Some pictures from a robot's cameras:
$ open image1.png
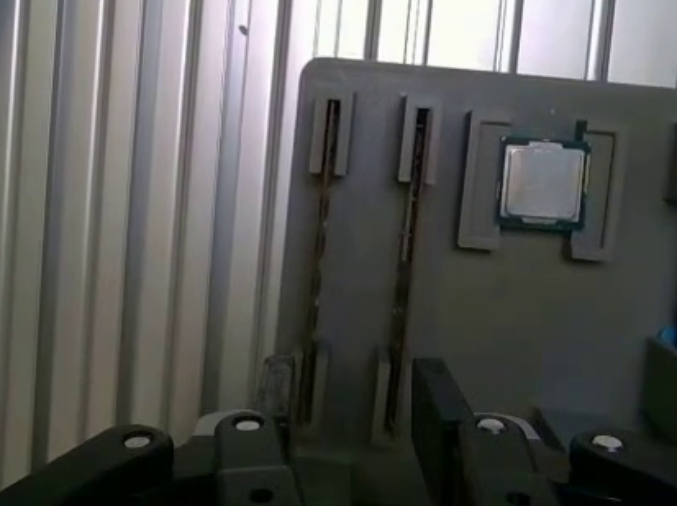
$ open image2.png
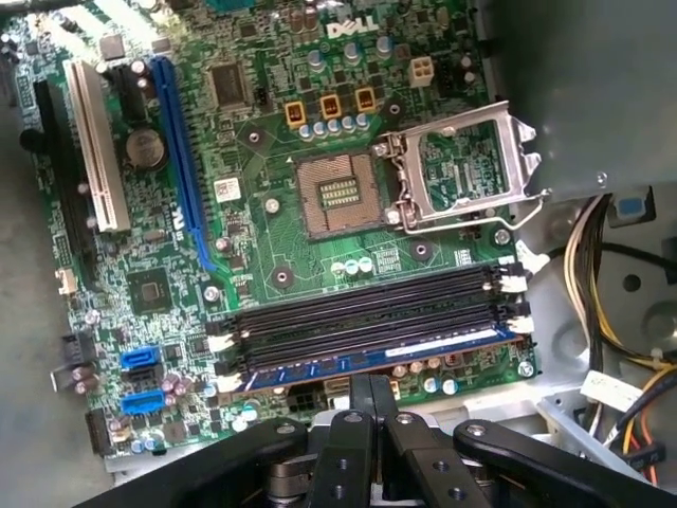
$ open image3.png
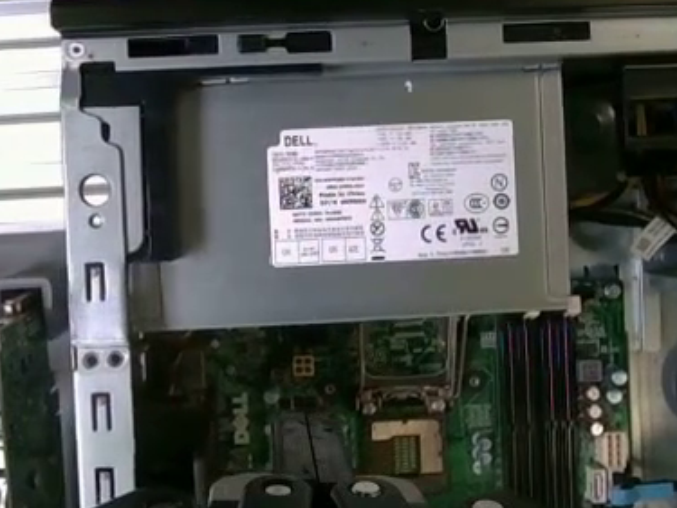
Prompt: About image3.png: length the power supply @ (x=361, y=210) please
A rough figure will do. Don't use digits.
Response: Five inches

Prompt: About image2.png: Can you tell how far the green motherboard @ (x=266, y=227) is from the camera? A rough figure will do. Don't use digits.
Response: Nine inches

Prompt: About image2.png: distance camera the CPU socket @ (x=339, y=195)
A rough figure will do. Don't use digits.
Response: Nine inches

